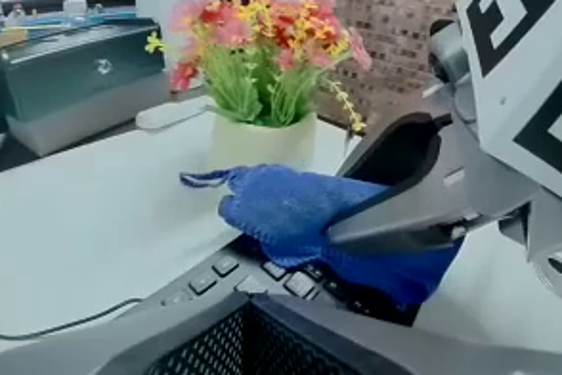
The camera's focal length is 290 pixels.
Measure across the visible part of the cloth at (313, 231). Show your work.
Actual span: about 6.3 cm
Edge pixels: (301, 268), (332, 177)
Span in the image = sqrt((332 - 301)^2 + (268 - 177)^2) = 96 px
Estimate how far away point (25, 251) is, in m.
0.200
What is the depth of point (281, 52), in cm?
22.7
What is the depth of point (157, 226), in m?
0.242
